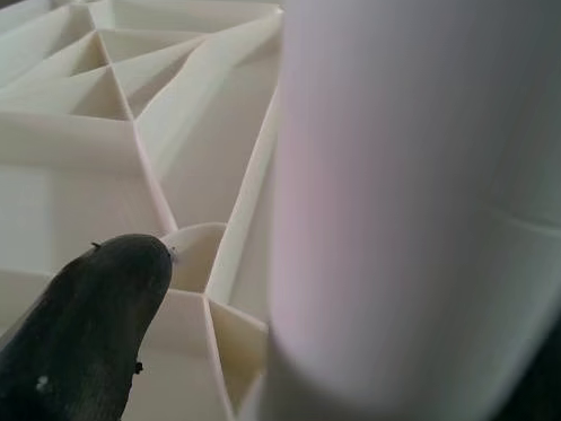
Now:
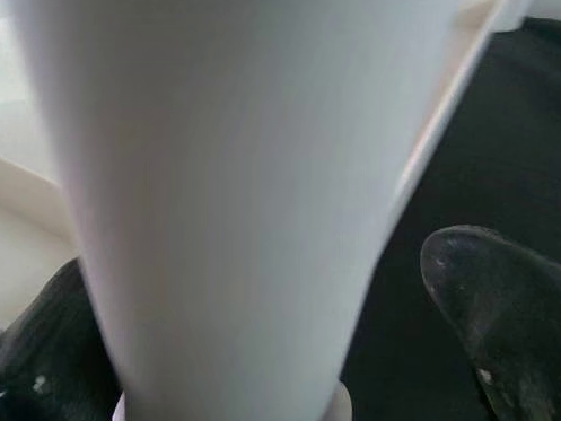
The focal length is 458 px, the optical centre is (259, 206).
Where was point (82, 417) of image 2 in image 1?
on the gripper
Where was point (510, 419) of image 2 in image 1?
on the gripper
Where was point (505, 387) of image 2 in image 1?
on the gripper
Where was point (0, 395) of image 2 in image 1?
on the gripper
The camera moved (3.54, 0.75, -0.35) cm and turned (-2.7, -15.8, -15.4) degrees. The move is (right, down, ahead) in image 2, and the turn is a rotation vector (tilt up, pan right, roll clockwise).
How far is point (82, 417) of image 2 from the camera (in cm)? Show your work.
Same point in image 1: it moves with the camera, so can't triangulate
Estimated depth ≈ 6.4 cm
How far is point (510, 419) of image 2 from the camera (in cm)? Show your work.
Same point in image 1: it moves with the camera, so can't triangulate
Estimated depth ≈ 7.2 cm
